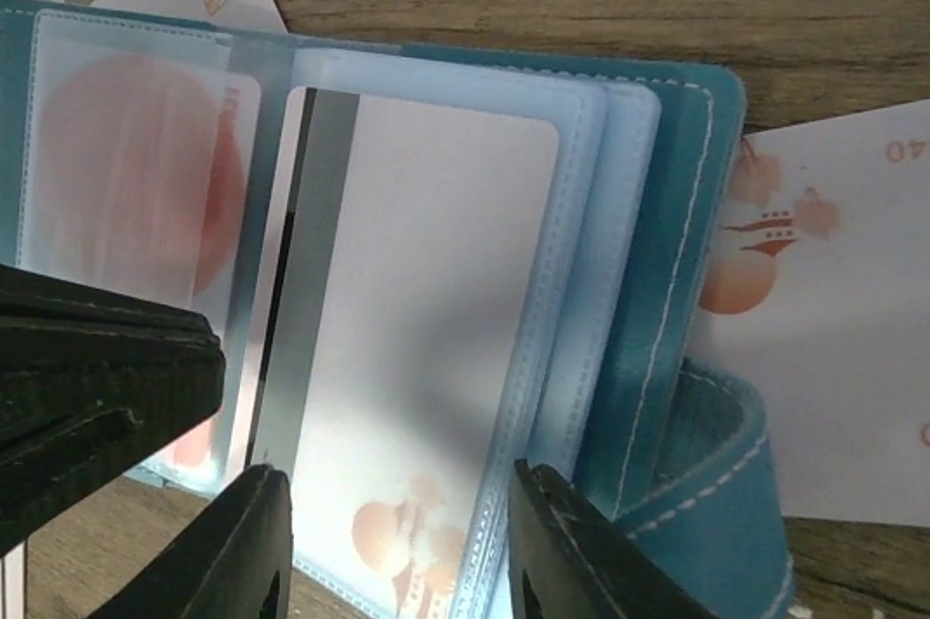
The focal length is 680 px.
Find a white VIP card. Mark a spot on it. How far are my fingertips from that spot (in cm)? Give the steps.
Where the fingertips would meet: pixel (399, 505), depth ≈ 9.5 cm
White VIP card: pixel (826, 287), depth ≈ 9.1 cm
Forward = object depth − fingertip depth = 9.1 − 9.5 = -0.4 cm
Right of the fingertips ≈ 5.8 cm
Down from the fingertips ≈ -3.1 cm
Total distance = √(forward² + right² + down²) = √((-0.4)² + 5.8² + (-3.1)²) = 6.6 cm
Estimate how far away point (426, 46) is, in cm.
12.2
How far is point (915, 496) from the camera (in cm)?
8.7
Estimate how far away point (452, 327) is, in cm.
10.8
